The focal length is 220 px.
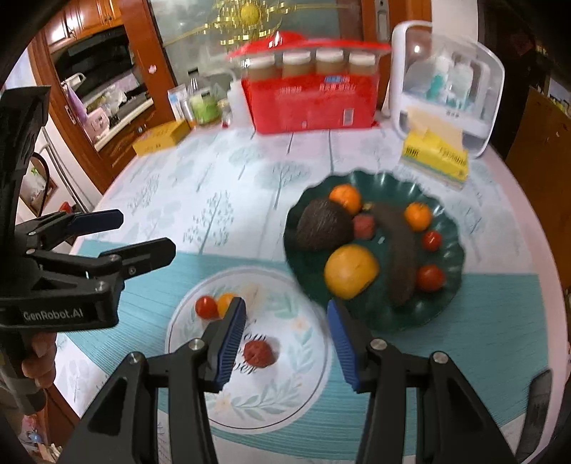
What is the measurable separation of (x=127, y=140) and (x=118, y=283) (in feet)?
5.389

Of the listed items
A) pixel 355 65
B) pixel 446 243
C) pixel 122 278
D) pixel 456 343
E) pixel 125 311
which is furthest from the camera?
pixel 355 65

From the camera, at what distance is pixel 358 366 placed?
70mm

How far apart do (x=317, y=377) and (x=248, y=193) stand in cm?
29.0

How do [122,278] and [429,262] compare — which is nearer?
[122,278]

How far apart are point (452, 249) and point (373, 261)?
0.129 m

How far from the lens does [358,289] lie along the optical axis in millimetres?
202

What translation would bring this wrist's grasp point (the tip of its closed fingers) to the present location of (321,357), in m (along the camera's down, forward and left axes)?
(0.081, 0.075, -0.036)

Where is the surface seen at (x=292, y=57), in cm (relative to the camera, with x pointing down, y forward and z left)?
(-35.3, 29.7, -1.2)

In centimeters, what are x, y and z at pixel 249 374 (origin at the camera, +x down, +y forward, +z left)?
(13.8, 20.3, 4.0)

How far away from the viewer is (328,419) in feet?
0.542

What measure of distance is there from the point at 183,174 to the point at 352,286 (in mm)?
417

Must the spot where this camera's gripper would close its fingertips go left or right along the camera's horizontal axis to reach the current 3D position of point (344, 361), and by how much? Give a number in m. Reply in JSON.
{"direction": "right", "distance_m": 0.024}

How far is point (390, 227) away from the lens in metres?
0.243

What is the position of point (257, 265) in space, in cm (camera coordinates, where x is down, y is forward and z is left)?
(2.5, 27.7, 3.7)

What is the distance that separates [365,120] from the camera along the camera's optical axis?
0.413m

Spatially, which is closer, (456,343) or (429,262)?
(456,343)

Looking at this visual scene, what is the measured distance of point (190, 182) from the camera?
0.402 m

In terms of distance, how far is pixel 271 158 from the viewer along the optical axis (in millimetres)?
406

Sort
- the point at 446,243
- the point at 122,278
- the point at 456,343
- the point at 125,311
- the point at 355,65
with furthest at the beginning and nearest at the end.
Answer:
the point at 355,65
the point at 125,311
the point at 446,243
the point at 456,343
the point at 122,278

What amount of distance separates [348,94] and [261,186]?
26.8cm

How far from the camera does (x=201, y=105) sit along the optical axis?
1.589ft

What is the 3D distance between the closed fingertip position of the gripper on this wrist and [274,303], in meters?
0.122

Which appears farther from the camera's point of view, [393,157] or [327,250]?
[393,157]

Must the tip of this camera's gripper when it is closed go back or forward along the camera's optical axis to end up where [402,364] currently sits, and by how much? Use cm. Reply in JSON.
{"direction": "back", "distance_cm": 6.7}

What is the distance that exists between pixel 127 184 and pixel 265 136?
0.396 meters

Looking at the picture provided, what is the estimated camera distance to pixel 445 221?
0.246 m
